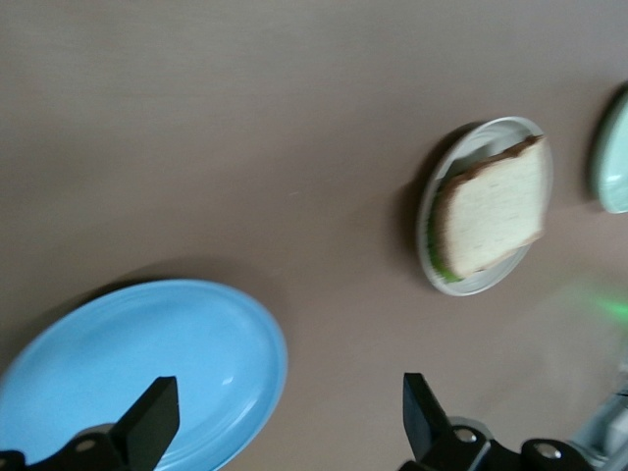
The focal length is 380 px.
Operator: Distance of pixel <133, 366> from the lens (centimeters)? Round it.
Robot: ~29 centimeters
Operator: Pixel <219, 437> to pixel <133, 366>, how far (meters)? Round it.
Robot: ~0.11 meters
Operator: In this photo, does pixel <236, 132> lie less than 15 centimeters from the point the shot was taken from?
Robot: no
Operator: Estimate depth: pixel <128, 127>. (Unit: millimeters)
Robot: ~242 millimeters
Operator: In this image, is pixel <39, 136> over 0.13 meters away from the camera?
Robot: yes
